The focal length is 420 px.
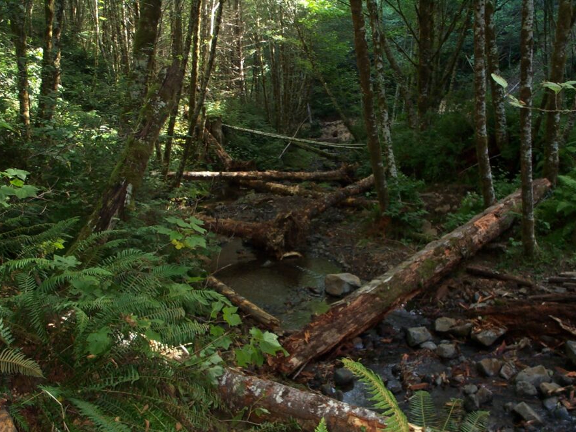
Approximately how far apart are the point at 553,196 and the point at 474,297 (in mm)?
3010

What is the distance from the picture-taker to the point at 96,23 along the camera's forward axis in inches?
631

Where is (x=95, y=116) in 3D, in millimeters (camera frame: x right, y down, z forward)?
(-3020, -1557, 6659)

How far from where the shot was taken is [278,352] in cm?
489

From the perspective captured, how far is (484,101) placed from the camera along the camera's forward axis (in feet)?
26.2

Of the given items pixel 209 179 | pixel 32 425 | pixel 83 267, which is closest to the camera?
pixel 32 425

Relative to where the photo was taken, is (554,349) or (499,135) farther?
(499,135)

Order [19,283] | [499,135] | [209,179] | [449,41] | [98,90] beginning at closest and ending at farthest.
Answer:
[19,283]
[98,90]
[499,135]
[209,179]
[449,41]

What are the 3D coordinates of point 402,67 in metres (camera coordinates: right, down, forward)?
(5.79, -7.51, 21.12)

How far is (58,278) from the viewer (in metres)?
2.82

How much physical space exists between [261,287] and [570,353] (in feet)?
15.7

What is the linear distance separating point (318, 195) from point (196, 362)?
31.2ft

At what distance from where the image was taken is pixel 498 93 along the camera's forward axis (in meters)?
9.60

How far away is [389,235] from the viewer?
30.7ft

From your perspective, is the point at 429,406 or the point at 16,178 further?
the point at 16,178

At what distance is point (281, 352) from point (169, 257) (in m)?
2.17

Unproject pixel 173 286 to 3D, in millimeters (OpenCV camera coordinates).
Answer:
(-930, 575, 3438)

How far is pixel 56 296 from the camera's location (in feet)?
9.12

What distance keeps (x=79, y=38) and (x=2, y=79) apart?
14.3 meters

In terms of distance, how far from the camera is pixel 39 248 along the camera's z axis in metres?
3.25

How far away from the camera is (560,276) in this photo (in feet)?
20.0

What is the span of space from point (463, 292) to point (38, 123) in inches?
309
